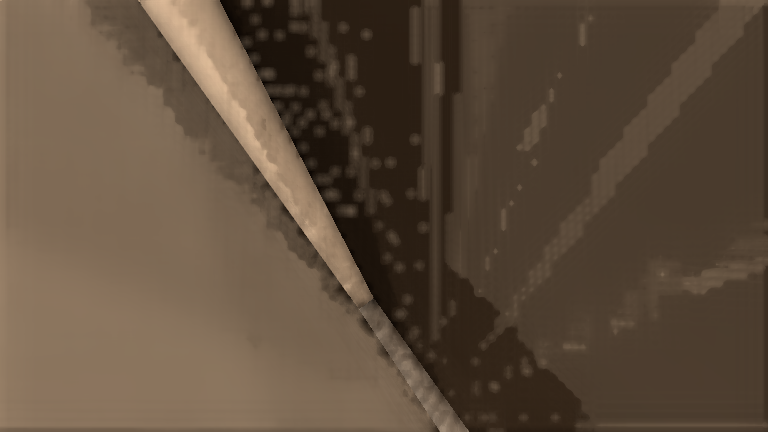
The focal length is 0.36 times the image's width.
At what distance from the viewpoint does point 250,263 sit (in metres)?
0.07

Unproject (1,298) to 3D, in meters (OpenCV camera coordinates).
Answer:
(-0.021, 0.005, 0.016)

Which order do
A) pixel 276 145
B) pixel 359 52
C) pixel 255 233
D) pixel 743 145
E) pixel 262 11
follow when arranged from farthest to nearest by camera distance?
1. pixel 276 145
2. pixel 262 11
3. pixel 359 52
4. pixel 255 233
5. pixel 743 145

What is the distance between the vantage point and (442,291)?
25.9 cm

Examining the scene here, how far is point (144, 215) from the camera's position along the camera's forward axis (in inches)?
1.47

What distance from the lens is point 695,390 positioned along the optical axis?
85mm

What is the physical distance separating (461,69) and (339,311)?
7.51 inches

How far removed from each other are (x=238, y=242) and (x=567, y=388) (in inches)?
7.00

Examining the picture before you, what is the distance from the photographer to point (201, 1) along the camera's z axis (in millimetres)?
360

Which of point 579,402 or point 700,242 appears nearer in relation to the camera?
point 700,242

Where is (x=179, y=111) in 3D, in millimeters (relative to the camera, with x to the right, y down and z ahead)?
(-79, -40, 114)

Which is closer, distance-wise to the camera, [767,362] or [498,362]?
[767,362]

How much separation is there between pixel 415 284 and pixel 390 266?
0.276 feet

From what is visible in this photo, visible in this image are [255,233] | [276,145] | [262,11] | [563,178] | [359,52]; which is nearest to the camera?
[563,178]

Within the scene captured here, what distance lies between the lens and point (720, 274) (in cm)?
6.2

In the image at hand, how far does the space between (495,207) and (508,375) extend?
0.599 ft

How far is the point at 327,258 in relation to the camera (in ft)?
2.92

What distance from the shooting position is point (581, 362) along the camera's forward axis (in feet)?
0.42

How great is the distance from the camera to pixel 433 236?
0.20m

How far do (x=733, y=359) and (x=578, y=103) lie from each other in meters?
0.07

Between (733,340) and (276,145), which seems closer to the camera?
(733,340)

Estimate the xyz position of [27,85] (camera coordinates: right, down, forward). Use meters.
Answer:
(-0.038, -0.014, 0.031)

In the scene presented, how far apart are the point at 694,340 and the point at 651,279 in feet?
0.06
